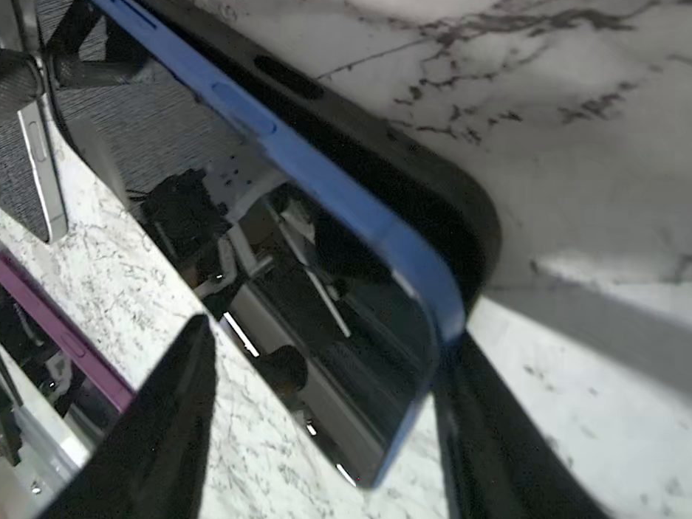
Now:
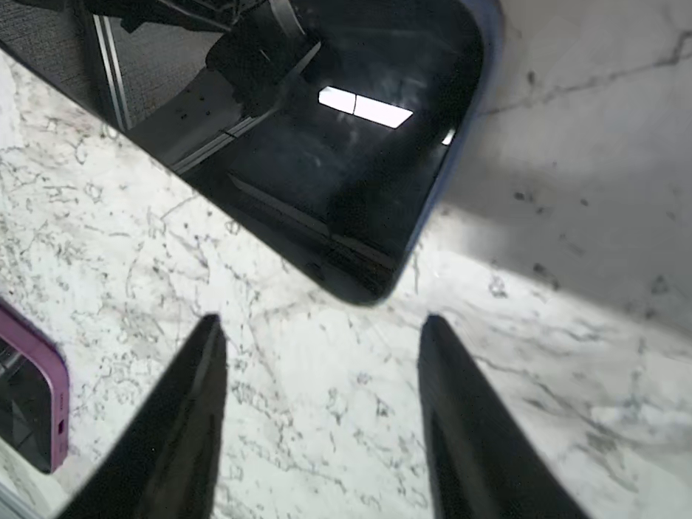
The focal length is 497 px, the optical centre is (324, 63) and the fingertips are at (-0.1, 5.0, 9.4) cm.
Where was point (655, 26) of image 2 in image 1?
[654, 245]
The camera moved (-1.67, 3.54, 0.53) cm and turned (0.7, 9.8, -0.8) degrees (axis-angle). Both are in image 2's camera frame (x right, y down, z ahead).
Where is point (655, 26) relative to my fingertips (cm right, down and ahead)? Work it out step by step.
In image 1: (654, 245)
Lens distortion: small
Without the rotation = (654, 245) rotated by (-0.7, -9.8, 0.8) degrees = (542, 239)
Shift in y = 239 − 26 = 213 px
Pixels from centre = 239 − 63 = 176 px
Depth = (focal length × move down − pixels from centre × move ahead) ÷ shift = (497 × 3.54 − 176 × 0.53) ÷ 213 = (1759.38 − 93.28) ÷ 213 = 1666.1 ÷ 213 = 7.8 cm
Right of the camera = (x − centre x) × depth ÷ focal length = (655 − 324) × 7.8 ÷ 497 = 5.2 cm
Down from the camera = (y − centre y) × depth ÷ focal length = (26 − 63) × 7.8 ÷ 497 = -0.6 cm
Offset = (right, down, depth) − fingertips = (5.2, -0.6, 7.8) − (-0.1, 5.0, 9.4) = (5.3, -5.6, -1.6) cm
Between the fingers? no
